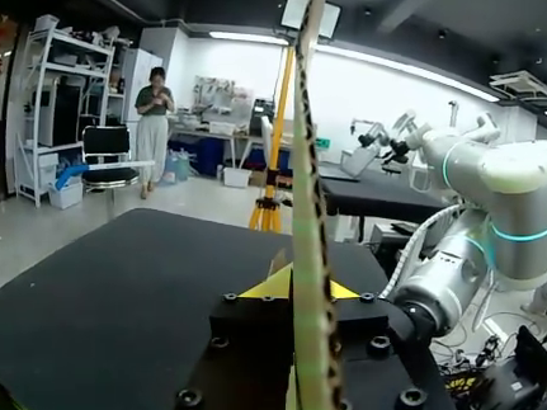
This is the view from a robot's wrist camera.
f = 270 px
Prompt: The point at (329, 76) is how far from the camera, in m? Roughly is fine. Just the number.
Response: 4.3

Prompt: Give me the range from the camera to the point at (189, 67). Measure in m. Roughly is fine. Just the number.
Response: 4.5

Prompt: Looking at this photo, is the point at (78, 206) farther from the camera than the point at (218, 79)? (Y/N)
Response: N

